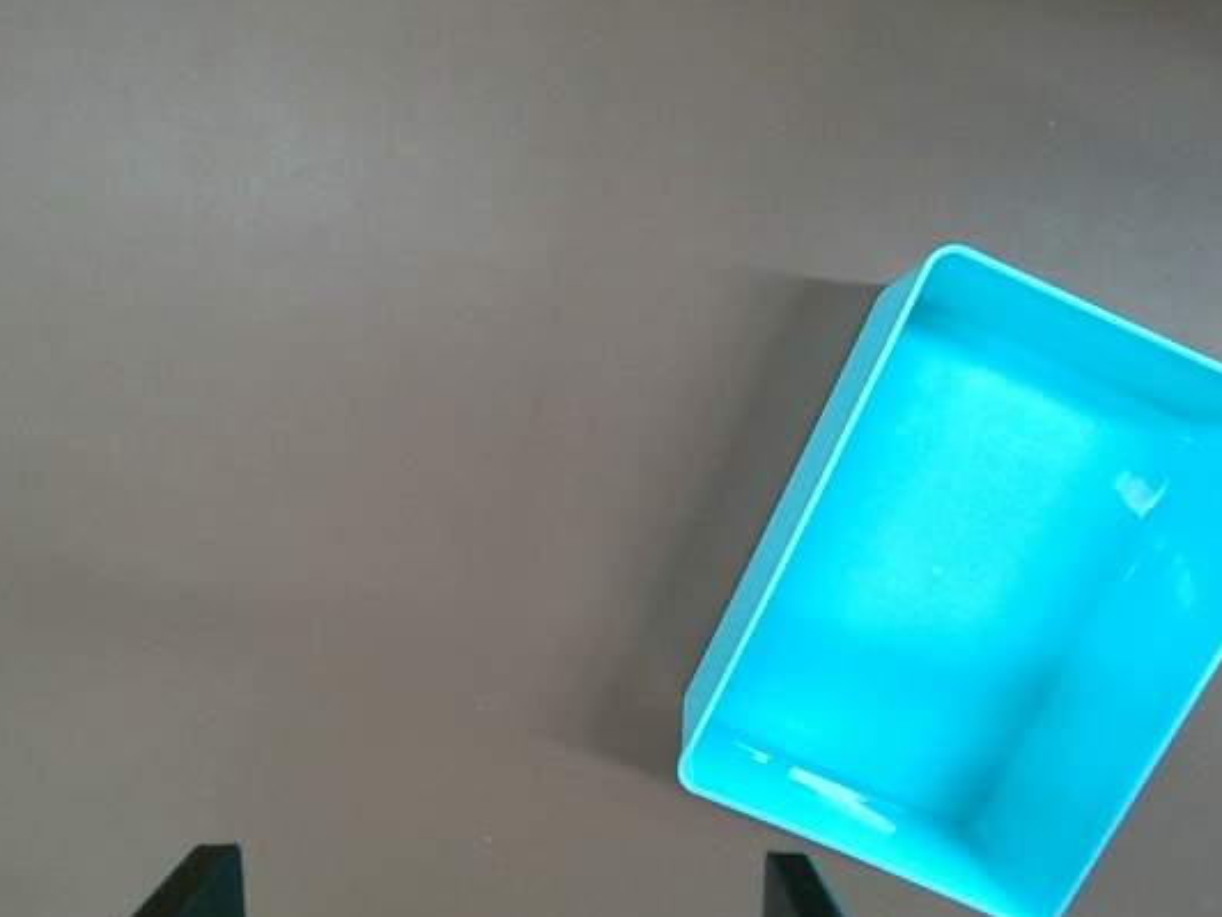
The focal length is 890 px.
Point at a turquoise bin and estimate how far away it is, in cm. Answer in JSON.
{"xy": [1037, 520], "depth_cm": 56.4}
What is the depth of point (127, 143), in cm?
53.9
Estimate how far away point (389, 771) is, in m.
0.61
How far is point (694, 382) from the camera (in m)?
0.56
